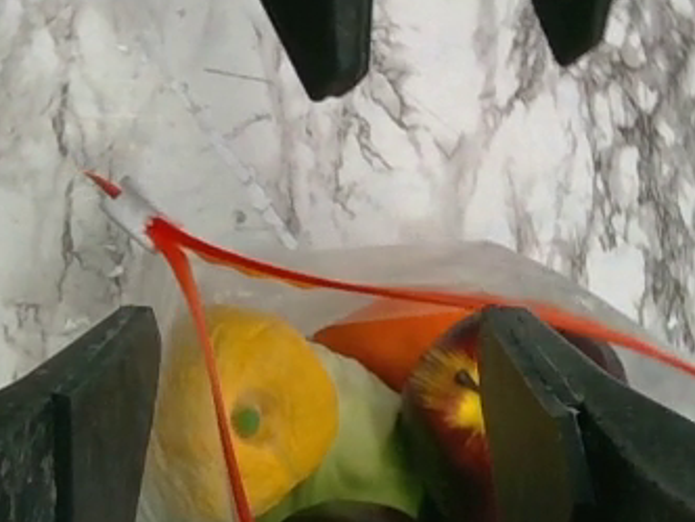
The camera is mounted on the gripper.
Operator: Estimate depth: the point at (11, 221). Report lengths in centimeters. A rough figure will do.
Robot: 34 centimeters.
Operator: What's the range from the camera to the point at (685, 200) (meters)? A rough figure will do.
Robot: 0.52 meters.
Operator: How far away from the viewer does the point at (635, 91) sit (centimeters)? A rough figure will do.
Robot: 52 centimeters.
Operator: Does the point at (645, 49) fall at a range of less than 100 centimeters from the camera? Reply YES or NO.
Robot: YES.
